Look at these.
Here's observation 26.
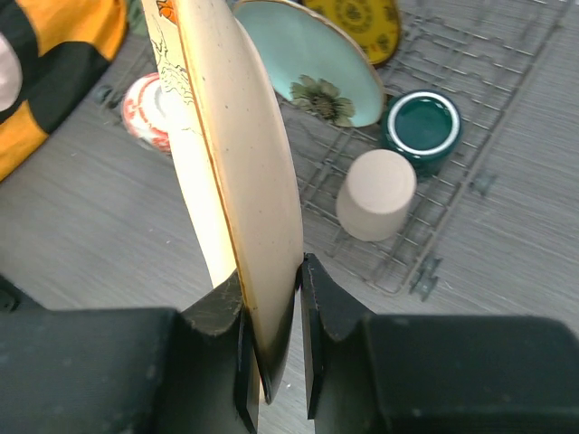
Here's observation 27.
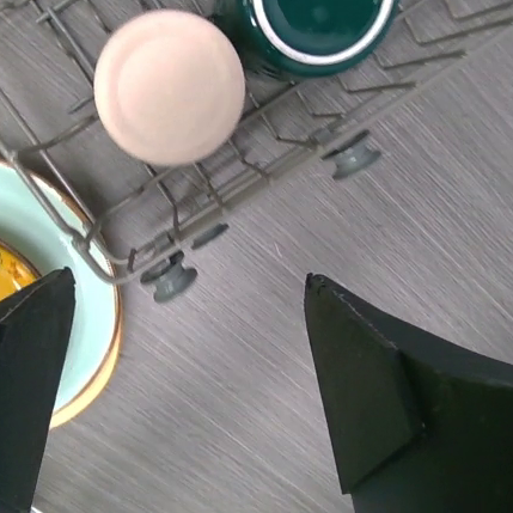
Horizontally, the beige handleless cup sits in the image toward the left.
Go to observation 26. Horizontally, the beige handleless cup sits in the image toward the right.
